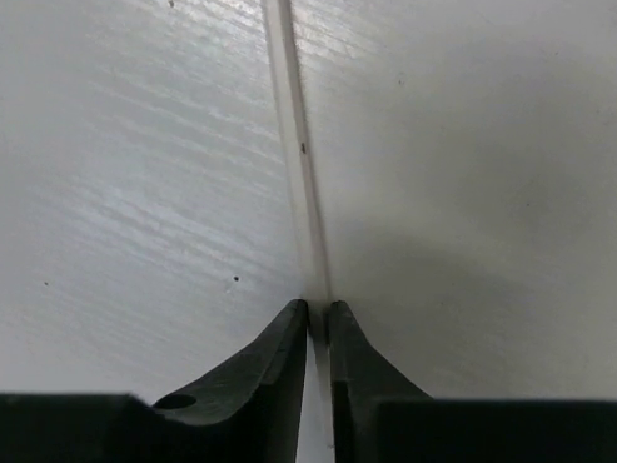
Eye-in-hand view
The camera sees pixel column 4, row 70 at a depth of 0.140 meters.
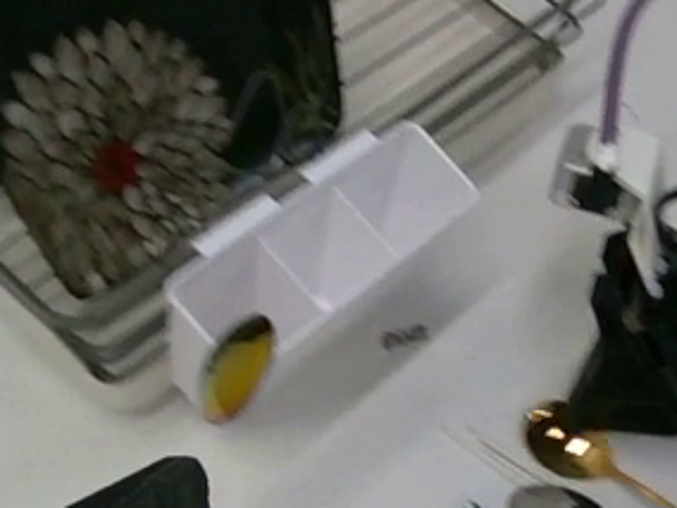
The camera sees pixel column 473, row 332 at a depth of 0.566 meters.
